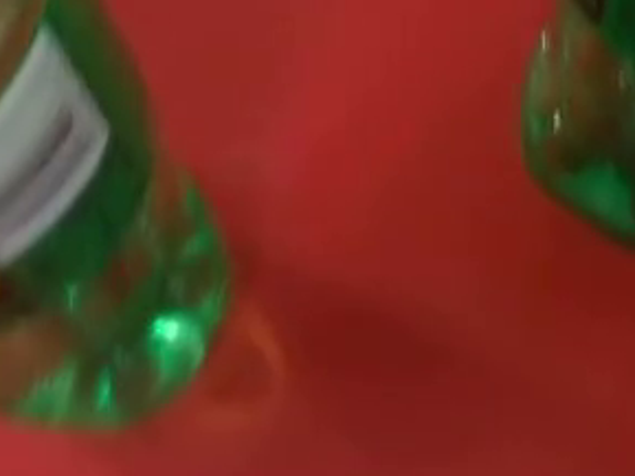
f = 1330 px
The vector from the point at x=308, y=470 to the red tray floor at x=438, y=422 has a length of 0.03 m.
The point at x=532, y=303 lies at roughly 0.30 m from the camera.
Relative to the camera, the red tray floor at x=438, y=422 sits at a depth of 0.29 m.
Measured from the camera, the farther of the point at x=56, y=75 and the point at x=308, y=374 is the point at x=308, y=374.
The depth of the point at x=513, y=270 is 0.30 m.
Looking through the camera, the point at x=308, y=470 is about 0.29 m away.
